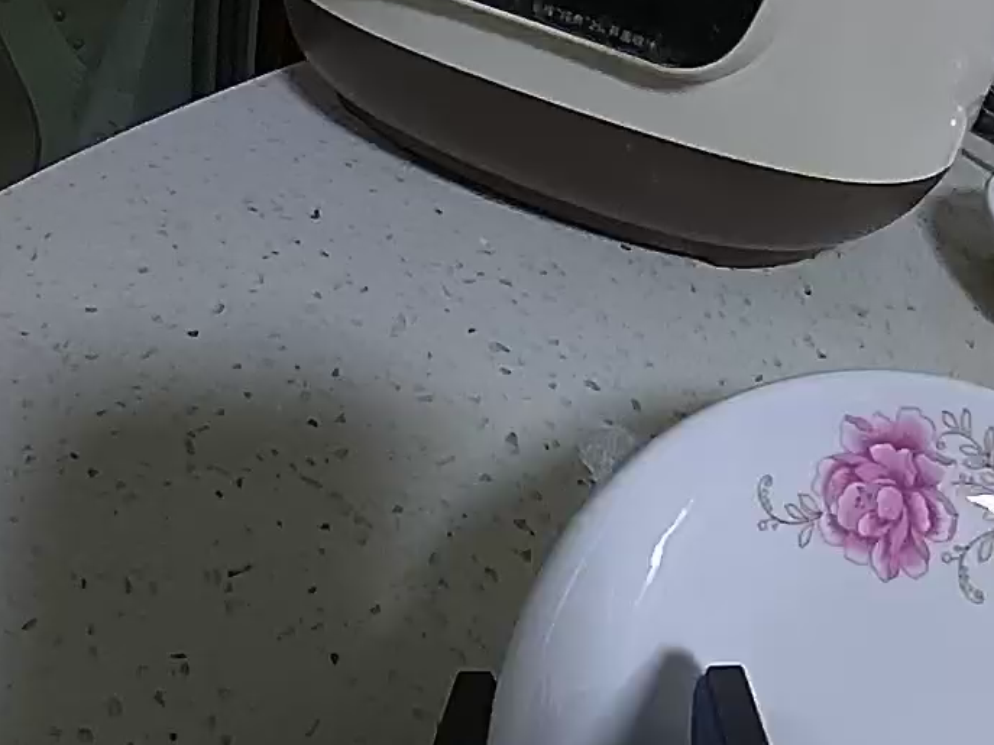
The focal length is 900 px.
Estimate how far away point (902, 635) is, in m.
0.152
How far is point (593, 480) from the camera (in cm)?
18.0
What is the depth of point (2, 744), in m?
0.109
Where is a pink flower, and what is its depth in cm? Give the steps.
Position in the image: (889, 514)
Endpoints: (874, 415), (895, 577)
Apparent size = sqrt((895 - 874)^2 + (577 - 415)^2) = 163 px
Physical size ≈ 3.0 cm
Distance = focal length * physical size / apparent size = 900 * 3.0 / 163 = 16.6 cm
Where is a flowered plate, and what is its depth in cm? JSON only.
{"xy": [961, 605], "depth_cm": 15.7}
